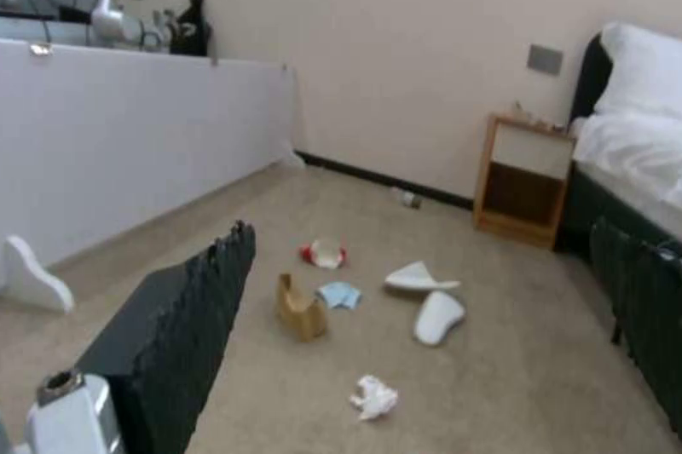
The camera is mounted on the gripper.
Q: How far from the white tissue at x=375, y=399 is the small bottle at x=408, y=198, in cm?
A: roughly 140.1 centimetres
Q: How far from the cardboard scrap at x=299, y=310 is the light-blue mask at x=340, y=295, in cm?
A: roughly 16.6 centimetres
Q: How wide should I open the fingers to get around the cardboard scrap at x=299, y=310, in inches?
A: Roughly 4.1 inches.
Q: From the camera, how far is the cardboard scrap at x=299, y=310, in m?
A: Roughly 1.101 metres.
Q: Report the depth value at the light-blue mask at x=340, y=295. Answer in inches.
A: Estimated at 48.8 inches.
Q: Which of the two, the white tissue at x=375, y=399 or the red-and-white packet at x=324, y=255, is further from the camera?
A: The red-and-white packet lies farther out.
